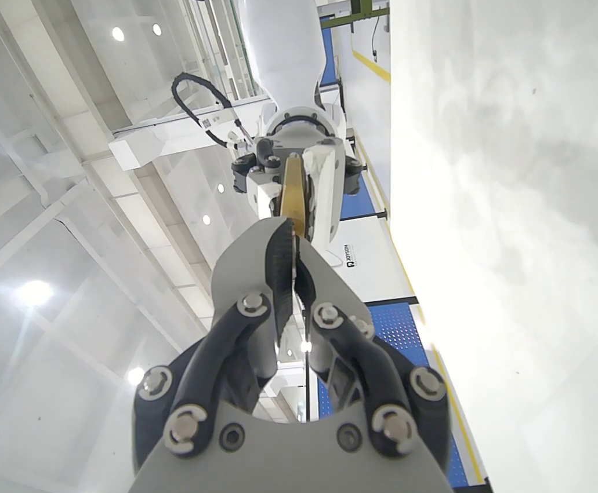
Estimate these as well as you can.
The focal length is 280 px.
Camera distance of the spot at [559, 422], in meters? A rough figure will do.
0.2 m
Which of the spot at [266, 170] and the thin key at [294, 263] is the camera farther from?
The spot at [266, 170]
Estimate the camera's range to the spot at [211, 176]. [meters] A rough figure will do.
5.3 m
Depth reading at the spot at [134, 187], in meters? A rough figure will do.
3.5 m
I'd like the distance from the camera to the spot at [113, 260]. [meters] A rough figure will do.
3.5 m
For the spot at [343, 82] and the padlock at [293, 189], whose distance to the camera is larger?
The spot at [343, 82]
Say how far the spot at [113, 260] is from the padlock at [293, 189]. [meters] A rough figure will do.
4.2 m
